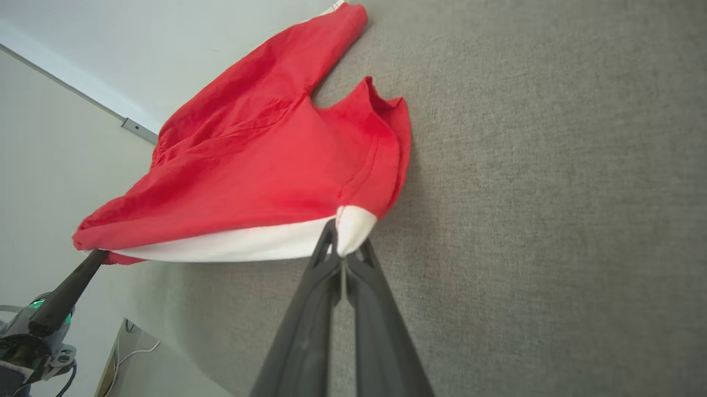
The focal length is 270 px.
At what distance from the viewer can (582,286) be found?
8.7 centimetres
